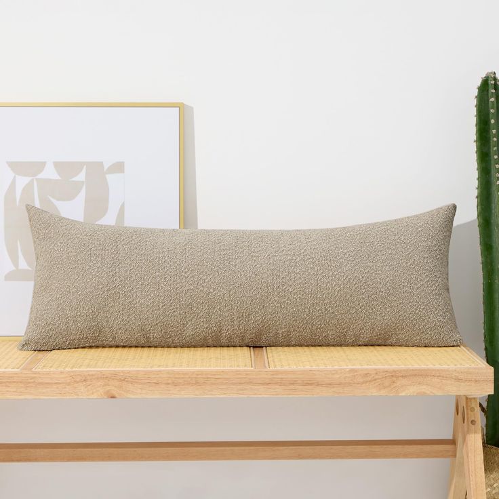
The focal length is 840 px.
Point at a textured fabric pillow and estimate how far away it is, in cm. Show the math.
Location: (241, 286)
Edge pixels: (34, 289), (447, 283)
Apparent size = √((447 − 34)² + (289 − 283)²) = 413 px
Real size ≈ 94.0 cm
Depth = focal length × real size / apparent size = 840 × 94.0 / 413 = 191.2 cm
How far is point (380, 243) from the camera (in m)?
1.934
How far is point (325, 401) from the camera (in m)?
2.290
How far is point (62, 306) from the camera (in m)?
1.899
